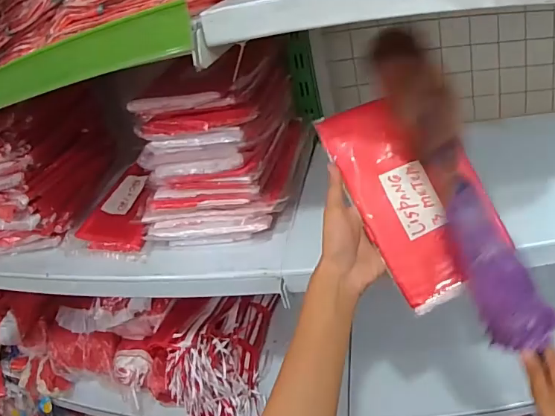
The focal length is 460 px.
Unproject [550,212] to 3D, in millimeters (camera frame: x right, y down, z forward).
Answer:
(328, 13, 488)

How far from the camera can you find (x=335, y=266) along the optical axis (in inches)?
17.65

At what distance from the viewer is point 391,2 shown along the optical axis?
1.091 ft

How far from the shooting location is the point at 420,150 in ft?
1.452

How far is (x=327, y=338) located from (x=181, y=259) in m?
0.278

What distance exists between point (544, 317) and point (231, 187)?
39.6cm

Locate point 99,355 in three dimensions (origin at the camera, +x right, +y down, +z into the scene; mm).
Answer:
(-409, 315, 905)

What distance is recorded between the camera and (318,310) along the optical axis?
432 mm

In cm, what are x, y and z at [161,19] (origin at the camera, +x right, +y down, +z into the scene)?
(-11.5, -15.6, 37.9)

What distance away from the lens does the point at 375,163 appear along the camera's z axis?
1.591 ft

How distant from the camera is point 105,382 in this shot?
0.886 m

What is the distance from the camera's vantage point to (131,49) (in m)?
0.406

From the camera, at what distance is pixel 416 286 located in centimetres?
45.6

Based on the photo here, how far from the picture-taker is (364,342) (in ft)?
2.906

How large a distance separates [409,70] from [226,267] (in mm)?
345
